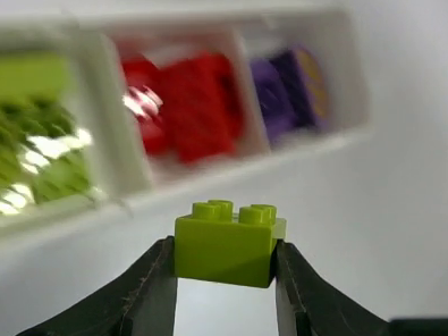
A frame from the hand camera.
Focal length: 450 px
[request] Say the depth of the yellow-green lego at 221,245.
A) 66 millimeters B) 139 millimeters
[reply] B) 139 millimeters
